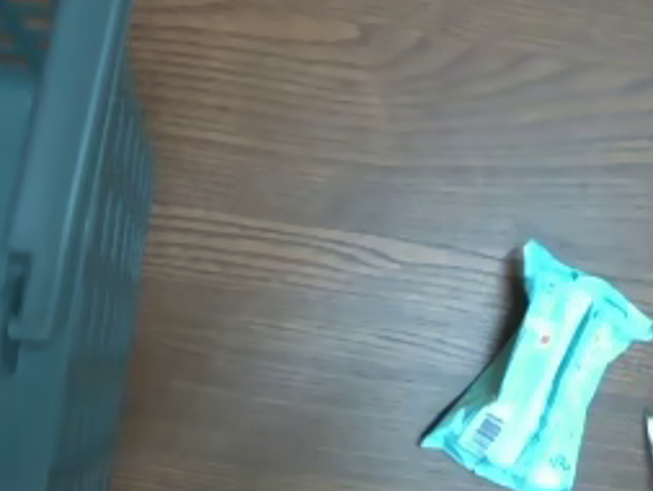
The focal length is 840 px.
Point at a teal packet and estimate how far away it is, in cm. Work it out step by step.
Pixel: (512, 425)
Edge pixels: (490, 480), (595, 279)
Apparent size = sqrt((595 - 490)**2 + (480 - 279)**2) = 227 px
Real size ~ 12.2 cm
Depth = focal length * real size / apparent size = 840 * 12.2 / 227 = 45.1 cm
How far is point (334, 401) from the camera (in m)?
0.462
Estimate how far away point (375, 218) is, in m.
0.478
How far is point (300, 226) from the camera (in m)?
0.473
